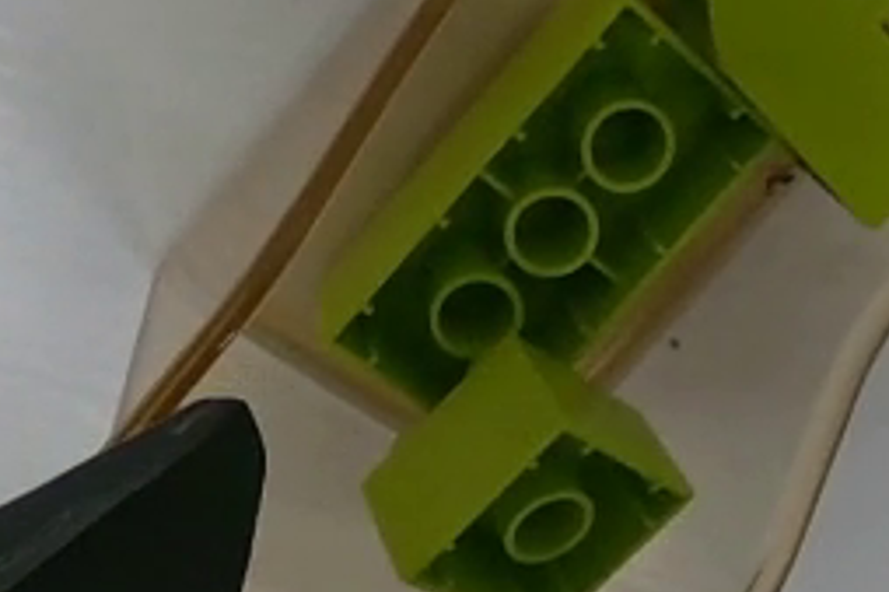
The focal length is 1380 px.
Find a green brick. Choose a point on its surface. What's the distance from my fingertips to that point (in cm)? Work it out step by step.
Where the fingertips would meet: at (574, 439), depth: about 14.9 cm
Green brick: at (526, 492), depth: about 18.6 cm
Forward = object depth - fingertip depth = 18.6 - 14.9 = 3.7 cm
Right of the fingertips: about -0.8 cm
Down from the fingertips: about 1.1 cm
Total distance = sqrt(forward^2 + right^2 + down^2) = sqrt(3.7^2 + (-0.8)^2 + 1.1^2) = 3.9 cm
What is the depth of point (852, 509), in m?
0.25
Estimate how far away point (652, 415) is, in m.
0.24
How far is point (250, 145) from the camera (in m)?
0.20
